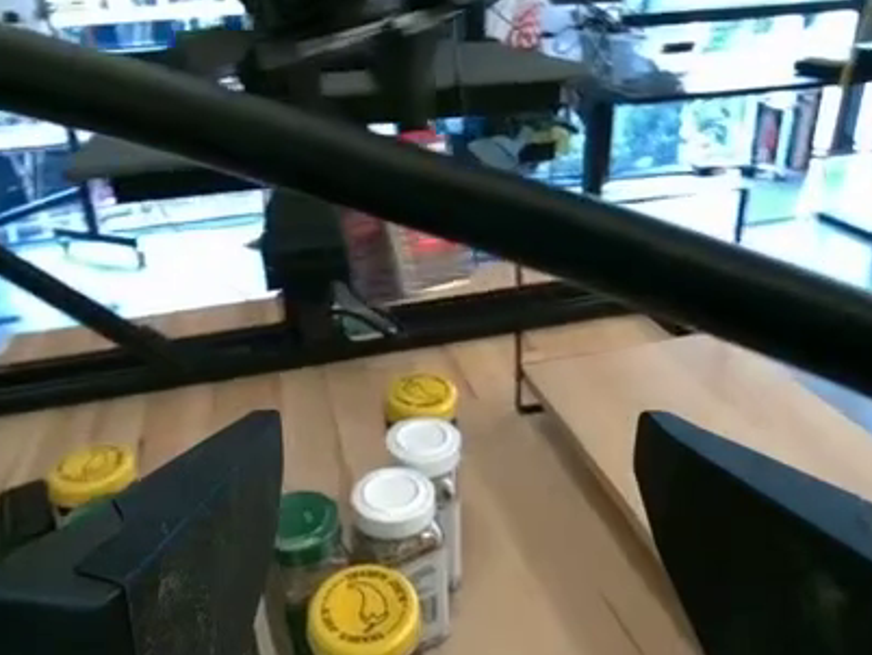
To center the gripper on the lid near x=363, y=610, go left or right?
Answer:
left
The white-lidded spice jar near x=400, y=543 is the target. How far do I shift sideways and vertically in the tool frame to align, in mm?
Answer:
left by 9mm; down by 179mm
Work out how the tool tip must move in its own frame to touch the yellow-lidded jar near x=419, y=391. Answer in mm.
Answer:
right by 3mm; down by 148mm; forward by 317mm
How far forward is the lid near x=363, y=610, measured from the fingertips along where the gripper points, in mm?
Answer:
142mm
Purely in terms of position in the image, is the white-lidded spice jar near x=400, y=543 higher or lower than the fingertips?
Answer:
lower
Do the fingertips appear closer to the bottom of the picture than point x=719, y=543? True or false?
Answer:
false
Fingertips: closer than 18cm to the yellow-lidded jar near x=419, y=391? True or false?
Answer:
false
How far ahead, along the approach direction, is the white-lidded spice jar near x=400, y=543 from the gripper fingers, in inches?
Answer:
8.0in
